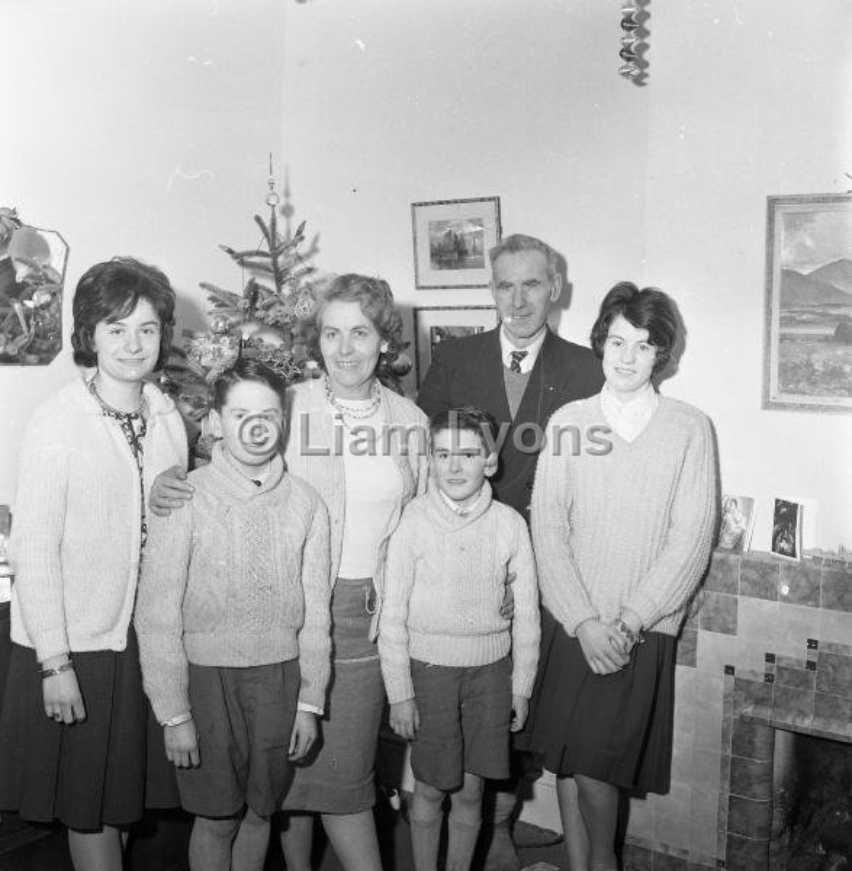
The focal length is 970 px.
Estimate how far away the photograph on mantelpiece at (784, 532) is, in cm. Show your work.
Endpoints: (789, 500), (785, 557)
Physical size ≈ 16.0 cm
Size in pixels = sqrt((789 - 785)^2 + (557 - 500)^2) = 57 px
Distance = focal length * physical size / size in pixels = 970 * 16.0 / 57 = 272.3 cm
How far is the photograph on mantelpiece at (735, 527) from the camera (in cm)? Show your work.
Endpoints: (739, 496), (733, 552)
Physical size ≈ 16.3 cm
Size in pixels = sqrt((739 - 733)^2 + (552 - 496)^2) = 56 px
Distance = focal length * physical size / size in pixels = 970 * 16.3 / 56 = 282.3 cm
